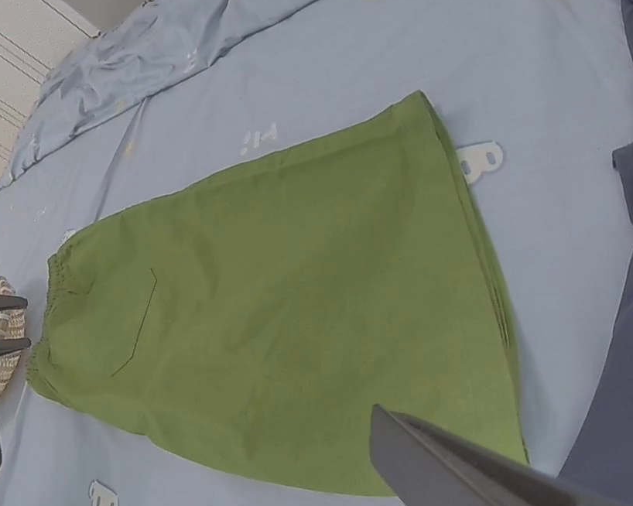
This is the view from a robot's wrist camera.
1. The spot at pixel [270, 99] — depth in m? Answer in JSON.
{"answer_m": 0.457}
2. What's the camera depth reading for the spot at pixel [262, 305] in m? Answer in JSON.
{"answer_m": 0.303}
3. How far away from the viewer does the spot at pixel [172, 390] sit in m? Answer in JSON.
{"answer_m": 0.283}
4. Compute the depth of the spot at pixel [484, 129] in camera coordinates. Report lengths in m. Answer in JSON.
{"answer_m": 0.303}
